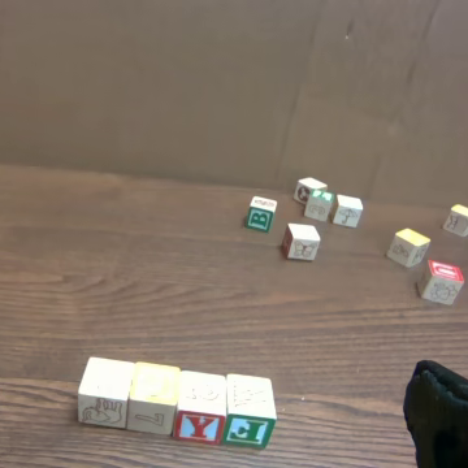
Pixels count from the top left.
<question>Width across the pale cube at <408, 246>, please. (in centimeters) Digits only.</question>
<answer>3.8</answer>
